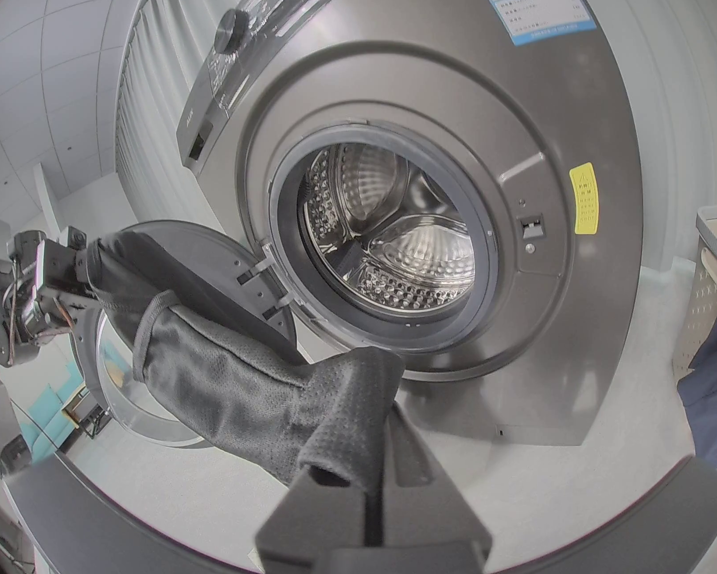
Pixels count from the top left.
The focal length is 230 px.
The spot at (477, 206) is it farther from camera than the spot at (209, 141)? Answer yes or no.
No.
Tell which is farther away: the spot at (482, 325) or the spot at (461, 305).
spot at (461, 305)
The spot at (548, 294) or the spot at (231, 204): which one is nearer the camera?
spot at (548, 294)
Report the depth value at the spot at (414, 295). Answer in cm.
45.9
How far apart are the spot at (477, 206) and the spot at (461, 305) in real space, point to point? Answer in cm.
17.2
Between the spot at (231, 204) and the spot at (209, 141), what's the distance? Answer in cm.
11.4
